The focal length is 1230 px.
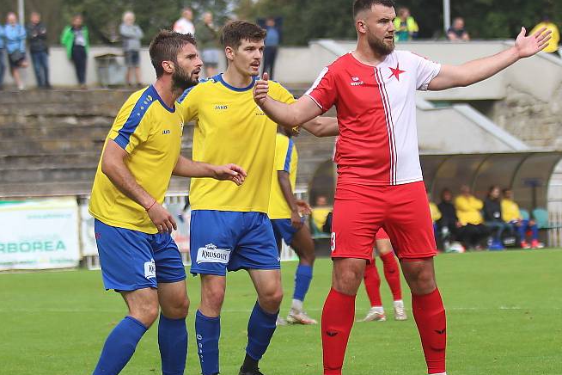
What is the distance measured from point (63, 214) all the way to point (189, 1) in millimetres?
46300

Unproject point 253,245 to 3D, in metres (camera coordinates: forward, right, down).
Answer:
(8.17, -0.19, 0.39)

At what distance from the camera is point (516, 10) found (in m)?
50.6

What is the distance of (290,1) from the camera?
191 feet

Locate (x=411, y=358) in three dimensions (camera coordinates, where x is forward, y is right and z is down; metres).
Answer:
(9.47, 1.01, 1.32)

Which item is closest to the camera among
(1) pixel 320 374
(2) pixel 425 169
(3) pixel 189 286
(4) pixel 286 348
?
(1) pixel 320 374

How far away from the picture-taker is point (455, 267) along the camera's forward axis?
64.8ft

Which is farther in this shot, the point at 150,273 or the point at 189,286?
the point at 189,286

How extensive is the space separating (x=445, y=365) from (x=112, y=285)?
2521mm

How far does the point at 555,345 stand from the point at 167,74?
4.24 m

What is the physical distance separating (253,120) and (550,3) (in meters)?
44.4

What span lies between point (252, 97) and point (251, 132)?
0.77 ft

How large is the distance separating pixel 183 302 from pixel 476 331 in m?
4.32

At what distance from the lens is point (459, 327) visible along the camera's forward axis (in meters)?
11.6

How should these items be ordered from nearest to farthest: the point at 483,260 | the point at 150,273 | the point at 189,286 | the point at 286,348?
1. the point at 150,273
2. the point at 286,348
3. the point at 189,286
4. the point at 483,260

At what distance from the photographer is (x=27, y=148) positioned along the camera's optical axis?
28.0m

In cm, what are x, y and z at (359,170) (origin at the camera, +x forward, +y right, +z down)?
(750, 48, -10)

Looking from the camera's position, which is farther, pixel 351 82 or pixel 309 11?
pixel 309 11

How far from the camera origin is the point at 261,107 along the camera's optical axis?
743cm

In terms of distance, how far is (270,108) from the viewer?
7.43m

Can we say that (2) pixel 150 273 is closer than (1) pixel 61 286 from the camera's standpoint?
Yes

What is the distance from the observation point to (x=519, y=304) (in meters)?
13.7

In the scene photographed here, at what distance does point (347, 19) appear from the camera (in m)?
51.8
